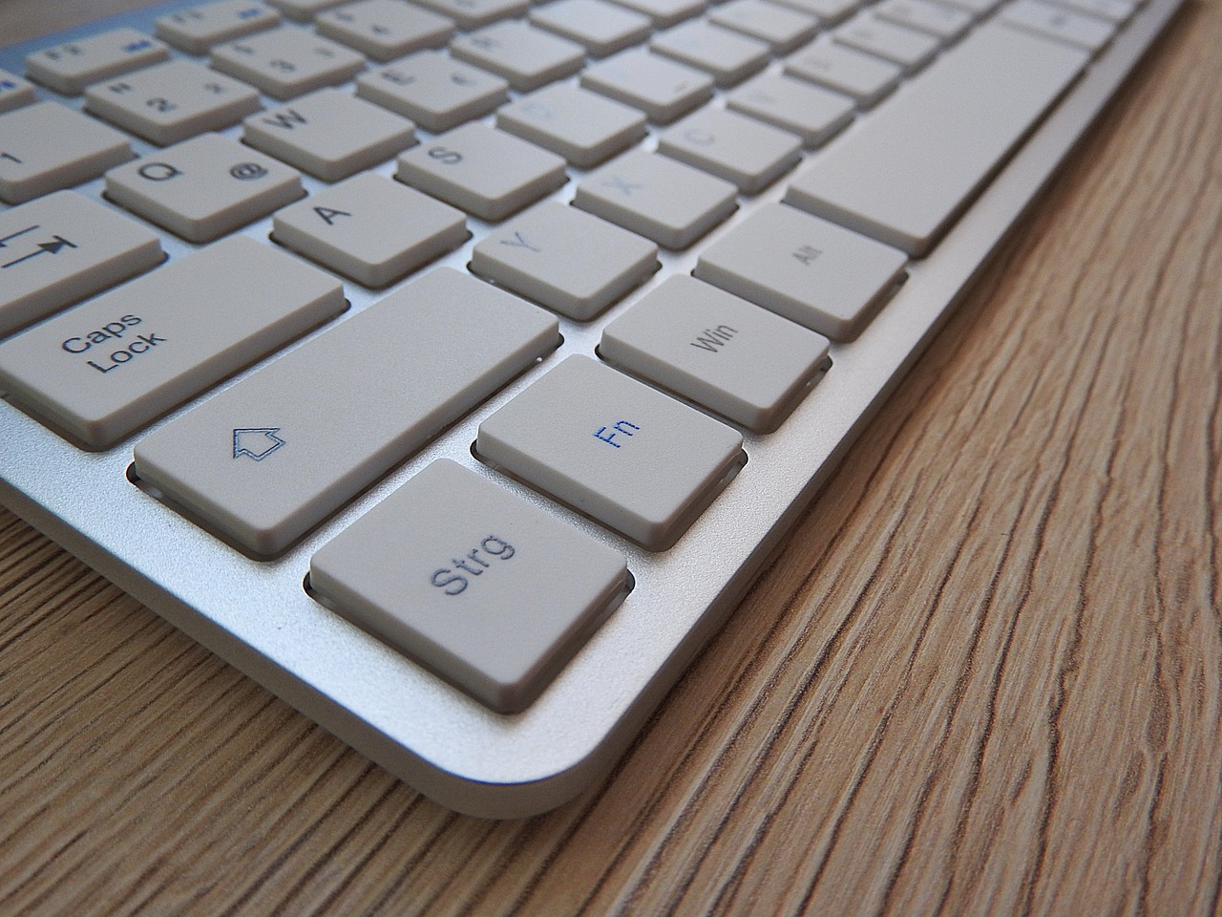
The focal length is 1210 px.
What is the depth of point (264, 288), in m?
0.11
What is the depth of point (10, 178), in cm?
11.6
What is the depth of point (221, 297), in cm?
10.6
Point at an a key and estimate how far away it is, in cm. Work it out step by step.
Location: (315, 418)
Opposite edges: (173, 499), (528, 305)
Span in pixels = √((528 − 173)² + (499 − 305)²) = 405 px
Actual span ≈ 3.2 cm
Distance from the camera = focal length × actual span ÷ span in pixels = 1210 × 3.2 ÷ 405 = 9.6 cm
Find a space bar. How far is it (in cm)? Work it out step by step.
Location: (938, 138)
Opposite edges: (829, 219), (1068, 46)
Span in pixels = √((1068 − 829)² + (219 − 46)²) = 295 px
Actual span ≈ 3.6 cm
Distance from the camera = focal length × actual span ÷ span in pixels = 1210 × 3.6 ÷ 295 = 14.8 cm
